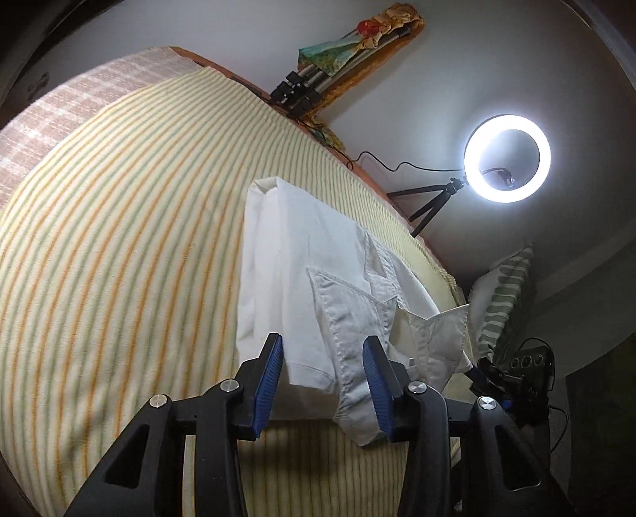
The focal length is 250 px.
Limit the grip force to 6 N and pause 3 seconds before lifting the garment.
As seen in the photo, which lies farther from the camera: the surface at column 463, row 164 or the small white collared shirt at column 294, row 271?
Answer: The surface at column 463, row 164
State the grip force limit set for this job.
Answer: The grip force limit is 6 N.
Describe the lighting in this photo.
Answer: Dim room, bright spot at right
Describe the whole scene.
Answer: A folded white garment lies on a striped cloth, with black gripper jaws with blue pads in front of it. A lit ring light on a tripod stands beyond the surface, near a striped pillow. A pale wall fills the background.
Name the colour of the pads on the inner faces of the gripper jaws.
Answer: Blue
